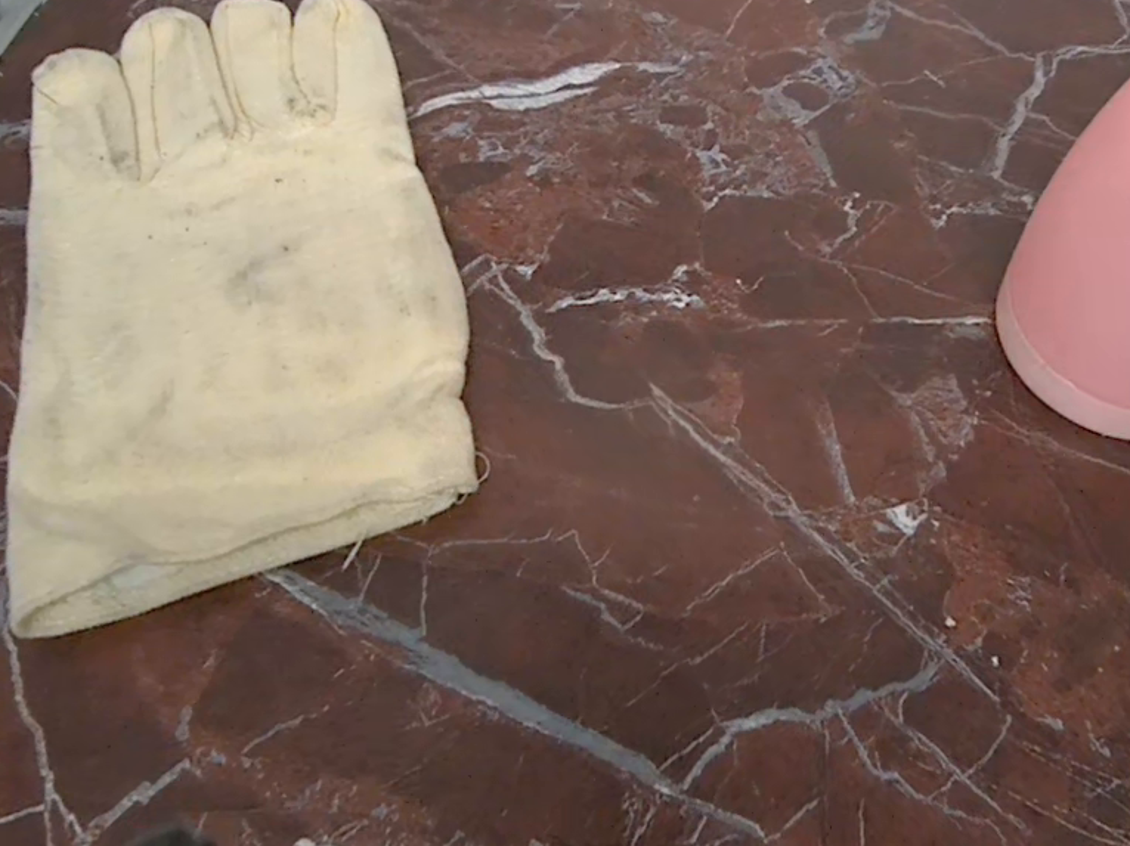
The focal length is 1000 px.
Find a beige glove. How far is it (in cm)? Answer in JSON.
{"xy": [242, 335], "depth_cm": 33.0}
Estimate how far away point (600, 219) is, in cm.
37.9
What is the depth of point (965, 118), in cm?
42.2
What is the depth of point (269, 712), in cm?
27.0
